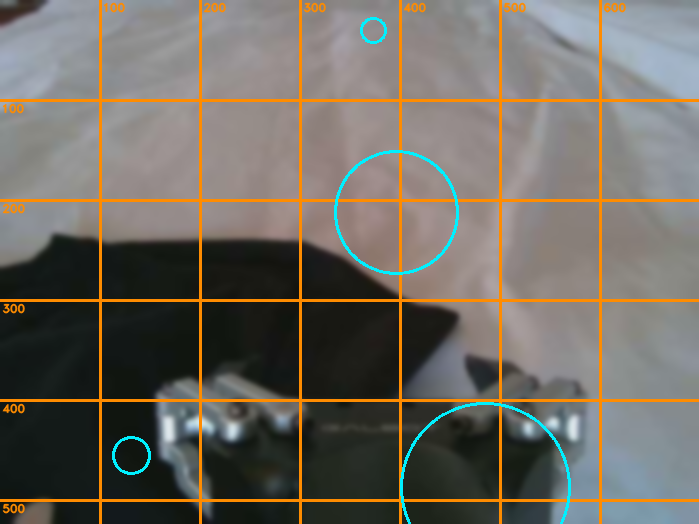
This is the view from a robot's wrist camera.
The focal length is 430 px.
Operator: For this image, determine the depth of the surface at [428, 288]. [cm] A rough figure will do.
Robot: Approximately 28 cm.
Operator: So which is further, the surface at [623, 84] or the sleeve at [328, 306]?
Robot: The surface at [623, 84], by depth.
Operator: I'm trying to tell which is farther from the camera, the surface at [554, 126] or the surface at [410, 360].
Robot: The more distant is the surface at [554, 126].
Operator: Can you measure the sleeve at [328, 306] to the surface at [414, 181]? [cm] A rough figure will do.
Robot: They're about 17 cm apart.
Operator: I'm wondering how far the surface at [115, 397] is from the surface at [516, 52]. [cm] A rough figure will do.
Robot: Straight line: 67 cm.
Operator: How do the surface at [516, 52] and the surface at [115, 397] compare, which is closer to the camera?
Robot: The surface at [115, 397] sits closer.
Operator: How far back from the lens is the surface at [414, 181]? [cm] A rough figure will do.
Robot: About 38 cm.
